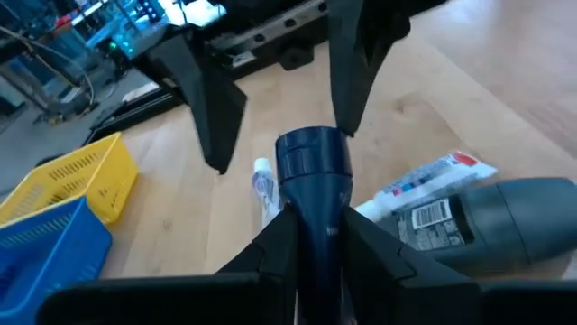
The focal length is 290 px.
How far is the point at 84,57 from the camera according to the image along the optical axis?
334.0 centimetres

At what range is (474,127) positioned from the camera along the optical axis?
0.241 metres

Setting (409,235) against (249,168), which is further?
(249,168)

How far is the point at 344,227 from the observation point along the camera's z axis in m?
0.093

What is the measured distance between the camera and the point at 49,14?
122.02 inches

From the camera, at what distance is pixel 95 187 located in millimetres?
308

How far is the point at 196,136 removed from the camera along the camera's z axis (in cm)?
41.1

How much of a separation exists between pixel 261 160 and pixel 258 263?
0.241 m

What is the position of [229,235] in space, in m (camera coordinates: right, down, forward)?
(-0.055, 0.062, 0.261)

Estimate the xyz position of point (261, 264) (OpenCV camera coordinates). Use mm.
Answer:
(-7, 22, 65)

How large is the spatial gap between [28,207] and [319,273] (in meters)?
0.442

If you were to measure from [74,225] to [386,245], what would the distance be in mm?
298

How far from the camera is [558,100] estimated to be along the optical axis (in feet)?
0.749

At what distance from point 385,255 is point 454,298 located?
0.028 meters

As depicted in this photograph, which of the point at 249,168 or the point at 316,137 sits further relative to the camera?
the point at 249,168

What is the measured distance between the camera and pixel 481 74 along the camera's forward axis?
280 millimetres

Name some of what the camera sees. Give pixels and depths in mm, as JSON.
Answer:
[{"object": "small dark blue bottle", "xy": [313, 176], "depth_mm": 101}, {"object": "grey bottle", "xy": [491, 217], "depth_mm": 150}]

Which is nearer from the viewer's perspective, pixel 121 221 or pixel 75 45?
pixel 121 221
